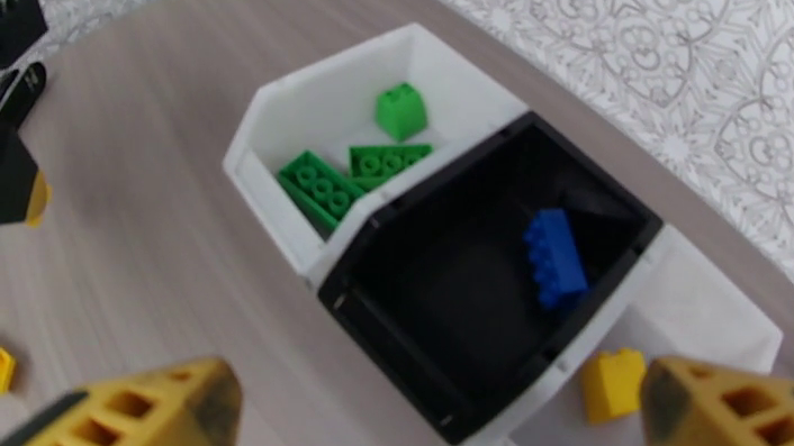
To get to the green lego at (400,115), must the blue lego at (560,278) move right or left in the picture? Left
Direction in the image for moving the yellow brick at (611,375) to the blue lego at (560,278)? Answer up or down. Up
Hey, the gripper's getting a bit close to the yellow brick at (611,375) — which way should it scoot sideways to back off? Left
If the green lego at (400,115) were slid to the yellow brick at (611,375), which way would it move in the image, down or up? Down
